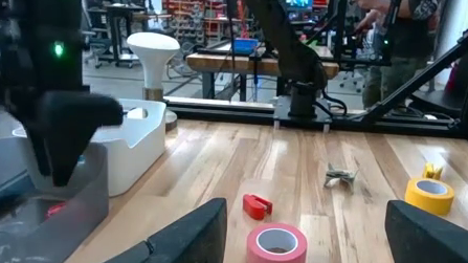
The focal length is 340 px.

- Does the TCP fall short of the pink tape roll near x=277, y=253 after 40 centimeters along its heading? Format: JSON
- {"result": false}
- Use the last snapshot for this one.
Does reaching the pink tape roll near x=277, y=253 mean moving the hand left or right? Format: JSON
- {"result": "left"}
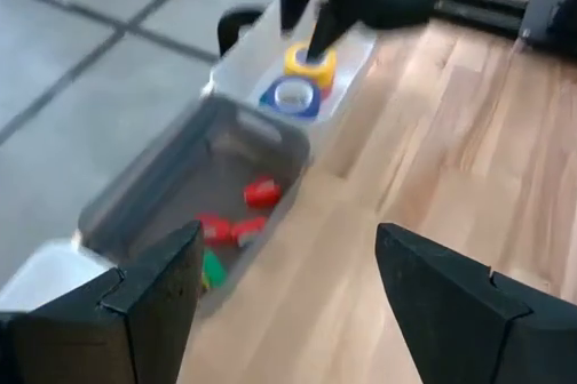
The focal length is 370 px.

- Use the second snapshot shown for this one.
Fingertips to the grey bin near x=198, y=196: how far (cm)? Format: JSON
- {"result_cm": 32.8}
